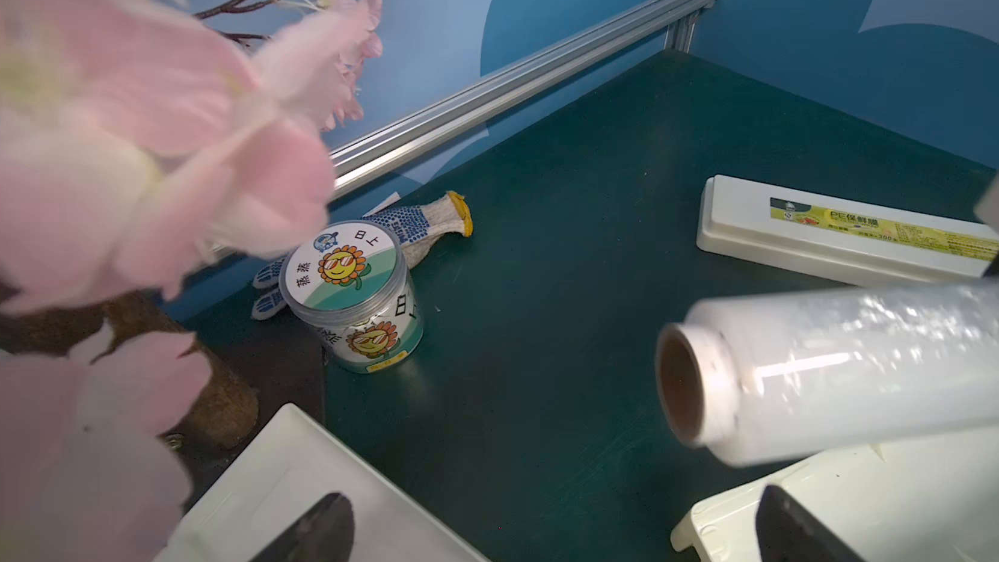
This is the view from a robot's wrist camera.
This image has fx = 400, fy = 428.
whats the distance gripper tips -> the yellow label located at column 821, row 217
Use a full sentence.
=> The yellow label located at column 821, row 217 lies roughly 39.7 centimetres from the fingertips.
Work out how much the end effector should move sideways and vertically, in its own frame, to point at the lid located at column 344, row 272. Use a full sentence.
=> Aligning the claw with the lid located at column 344, row 272 in the end effector's frame takes 14.2 centimetres left and 4.2 centimetres down.
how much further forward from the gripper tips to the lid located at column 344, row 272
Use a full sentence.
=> Along where the gripper points, the separation between its tips and the lid located at column 344, row 272 is 18.1 centimetres.
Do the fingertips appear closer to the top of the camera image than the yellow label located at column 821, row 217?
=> No.
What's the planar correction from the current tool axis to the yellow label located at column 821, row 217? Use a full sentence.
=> The in-plane displacement from the gripper axis to the yellow label located at column 821, row 217 amounts to 25.6 centimetres right and 4.9 centimetres down.
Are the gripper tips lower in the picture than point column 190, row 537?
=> No.
